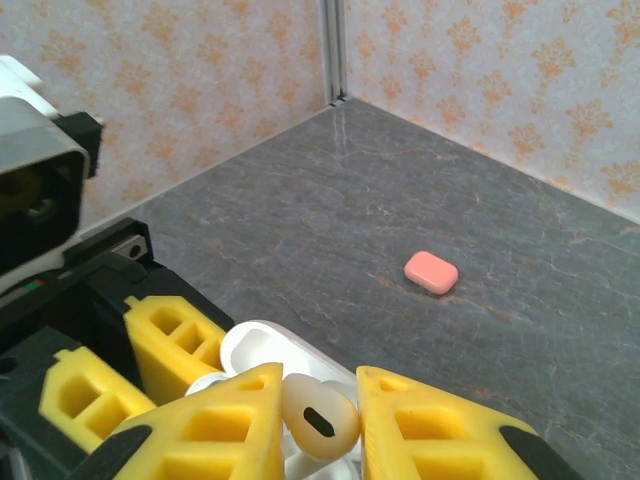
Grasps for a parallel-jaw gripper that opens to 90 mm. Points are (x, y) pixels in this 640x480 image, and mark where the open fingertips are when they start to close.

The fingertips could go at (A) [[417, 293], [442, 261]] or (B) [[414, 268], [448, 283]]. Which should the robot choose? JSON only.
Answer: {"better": "A", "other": "too_narrow"}

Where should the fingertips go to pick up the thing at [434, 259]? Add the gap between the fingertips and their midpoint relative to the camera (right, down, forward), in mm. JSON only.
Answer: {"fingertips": [[400, 262], [463, 290]], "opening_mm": 83, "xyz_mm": [131, 48, 478]}

